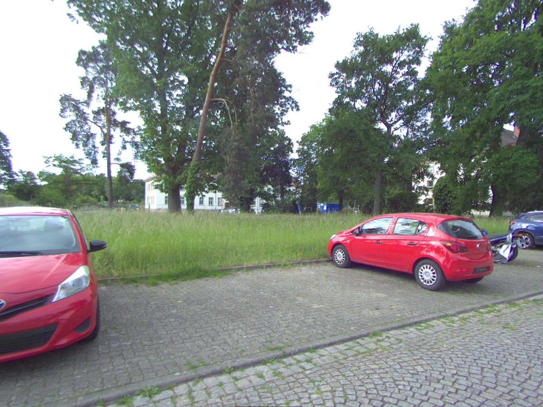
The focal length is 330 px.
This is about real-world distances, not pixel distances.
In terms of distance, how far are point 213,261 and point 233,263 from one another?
1.57 ft

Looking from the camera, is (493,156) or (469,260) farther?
(493,156)

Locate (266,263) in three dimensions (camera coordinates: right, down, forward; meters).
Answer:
(-0.12, 1.48, 8.57)

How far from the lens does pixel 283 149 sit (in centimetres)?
5654

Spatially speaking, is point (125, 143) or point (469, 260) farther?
point (125, 143)

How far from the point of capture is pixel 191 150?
101ft

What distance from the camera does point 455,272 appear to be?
6469 mm

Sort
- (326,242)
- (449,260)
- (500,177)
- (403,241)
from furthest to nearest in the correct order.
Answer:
(500,177)
(326,242)
(403,241)
(449,260)

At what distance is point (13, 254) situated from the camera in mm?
3421

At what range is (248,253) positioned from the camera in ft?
29.7

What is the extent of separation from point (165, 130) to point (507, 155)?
102 ft

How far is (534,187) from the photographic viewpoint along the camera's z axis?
46.5 metres

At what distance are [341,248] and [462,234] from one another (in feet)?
9.40

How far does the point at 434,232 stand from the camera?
676 centimetres

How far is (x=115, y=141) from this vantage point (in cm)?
4247

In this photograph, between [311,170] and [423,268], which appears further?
[311,170]

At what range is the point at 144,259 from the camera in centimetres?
757

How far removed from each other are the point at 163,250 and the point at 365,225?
5.11 m

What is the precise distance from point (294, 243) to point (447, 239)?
4.24 metres

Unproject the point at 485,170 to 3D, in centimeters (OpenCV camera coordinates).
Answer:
(1963, -296, 3118)

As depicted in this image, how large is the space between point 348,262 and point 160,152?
78.7 ft

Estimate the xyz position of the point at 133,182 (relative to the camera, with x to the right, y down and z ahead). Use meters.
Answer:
(-17.51, -2.57, 42.00)

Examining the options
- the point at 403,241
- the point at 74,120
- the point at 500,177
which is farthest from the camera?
the point at 74,120
